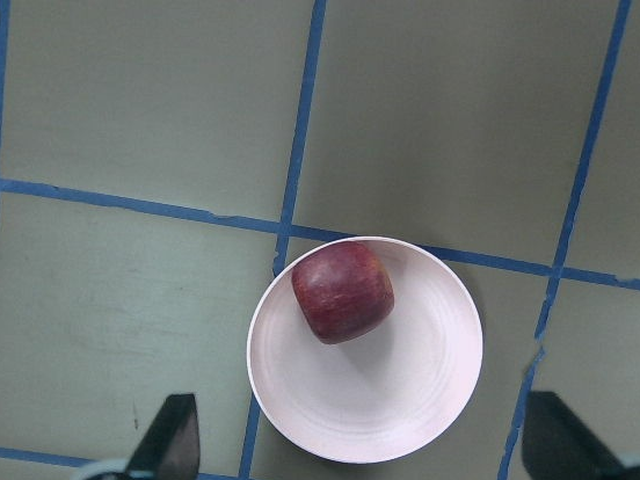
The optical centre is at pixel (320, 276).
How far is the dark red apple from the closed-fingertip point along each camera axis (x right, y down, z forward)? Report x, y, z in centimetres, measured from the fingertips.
(0.5, -2.9, 22.9)
